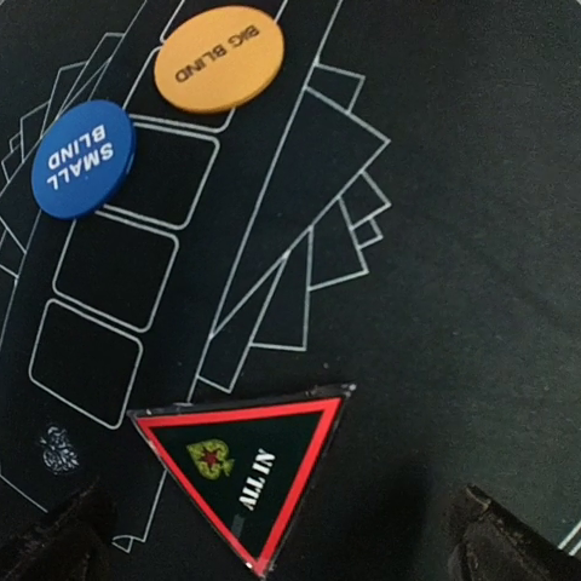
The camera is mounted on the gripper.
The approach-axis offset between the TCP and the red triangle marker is 21 mm.
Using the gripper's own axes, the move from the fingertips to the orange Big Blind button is 21 mm left, 114 mm up and 89 mm forward.
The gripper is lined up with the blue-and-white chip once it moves 73 mm left and 81 mm up.
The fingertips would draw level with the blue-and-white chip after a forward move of 81 mm.
